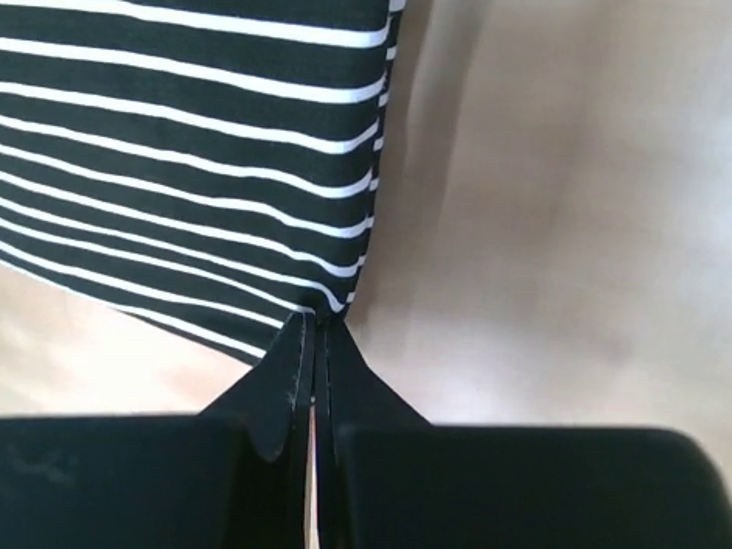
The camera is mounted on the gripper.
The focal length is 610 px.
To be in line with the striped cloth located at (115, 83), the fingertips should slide 49 millimetres to the left.
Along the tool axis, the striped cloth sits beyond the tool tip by 45 millimetres.
